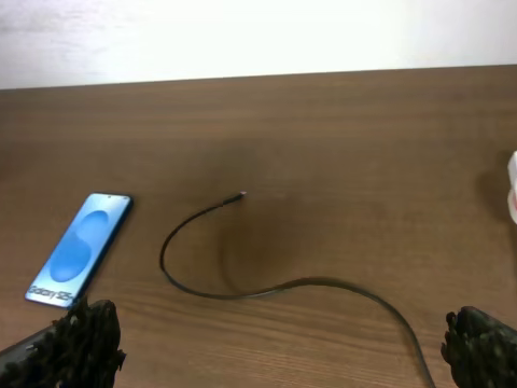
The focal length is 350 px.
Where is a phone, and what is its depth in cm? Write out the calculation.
Pixel: (58, 286)
Edge pixels: (48, 303), (117, 195)
Apparent span = sqrt((117 - 48)**2 + (303 - 195)**2) = 128 px
Real span ~ 15.4 cm
Distance = focal length * real span / apparent span = 350 * 15.4 / 128 = 42.1 cm
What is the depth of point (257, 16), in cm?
51.7
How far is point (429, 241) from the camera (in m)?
0.376
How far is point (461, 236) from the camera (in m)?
0.373
